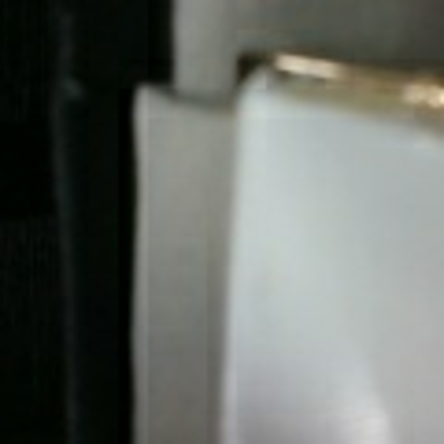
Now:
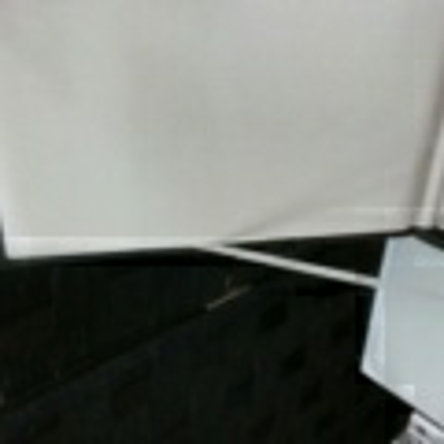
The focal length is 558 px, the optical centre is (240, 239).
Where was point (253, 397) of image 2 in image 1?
out of view
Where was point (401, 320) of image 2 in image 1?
out of view
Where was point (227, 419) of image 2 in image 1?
out of view
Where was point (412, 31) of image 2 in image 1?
out of view
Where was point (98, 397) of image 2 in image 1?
out of view
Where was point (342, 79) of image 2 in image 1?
out of view
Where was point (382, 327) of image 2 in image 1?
out of view
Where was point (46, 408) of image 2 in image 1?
out of view
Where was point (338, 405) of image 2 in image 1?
out of view
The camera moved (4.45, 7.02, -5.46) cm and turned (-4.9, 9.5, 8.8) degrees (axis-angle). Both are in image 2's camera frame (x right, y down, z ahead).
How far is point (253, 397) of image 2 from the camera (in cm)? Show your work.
In image 1: out of view, so can't triangulate
Estimated depth ~ 67.8 cm
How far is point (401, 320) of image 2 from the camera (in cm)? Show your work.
In image 1: out of view, so can't triangulate
Estimated depth ~ 40.1 cm
